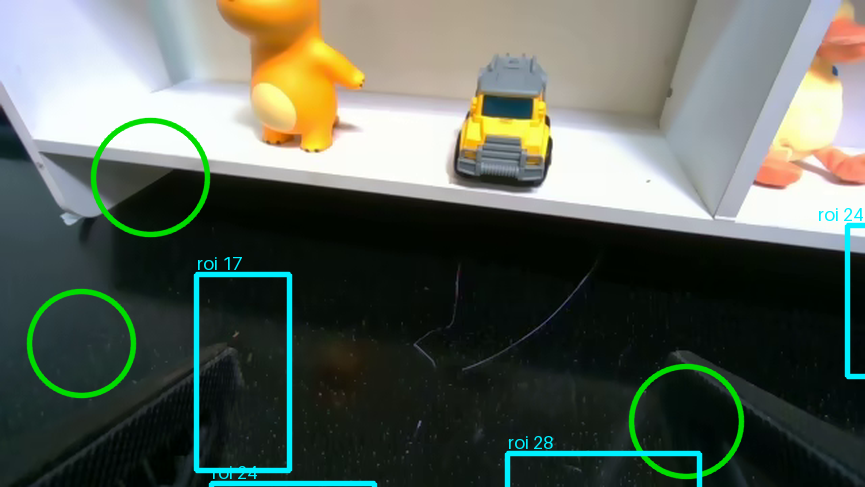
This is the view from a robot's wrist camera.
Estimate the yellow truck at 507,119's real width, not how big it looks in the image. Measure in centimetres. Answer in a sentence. The true width of the yellow truck at 507,119 is 5.2 centimeters.
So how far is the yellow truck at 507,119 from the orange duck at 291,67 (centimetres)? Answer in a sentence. In the real scene, the yellow truck at 507,119 and the orange duck at 291,67 are separated by 15.7 centimeters, point to point.
